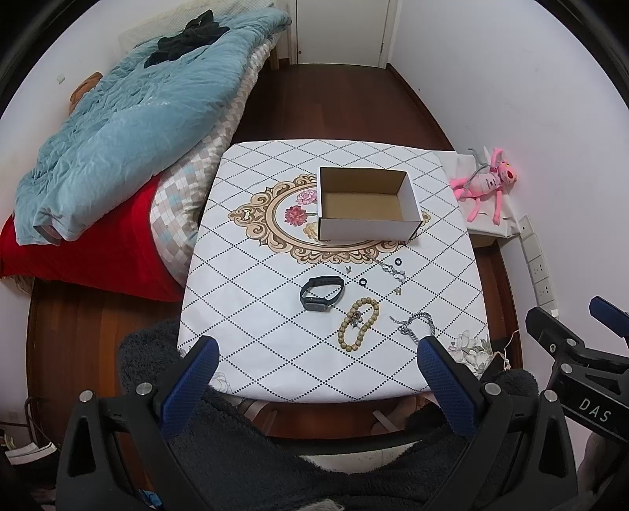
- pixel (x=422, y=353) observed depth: 10.3 cm
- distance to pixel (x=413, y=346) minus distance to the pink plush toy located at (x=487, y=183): -38.2 cm
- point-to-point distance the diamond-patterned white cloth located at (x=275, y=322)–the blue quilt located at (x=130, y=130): 52.5 cm
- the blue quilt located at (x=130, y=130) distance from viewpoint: 35.0 cm
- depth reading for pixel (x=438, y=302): 39.4 cm
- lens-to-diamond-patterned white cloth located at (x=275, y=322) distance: 37.7 cm
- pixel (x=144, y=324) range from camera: 77.5 cm
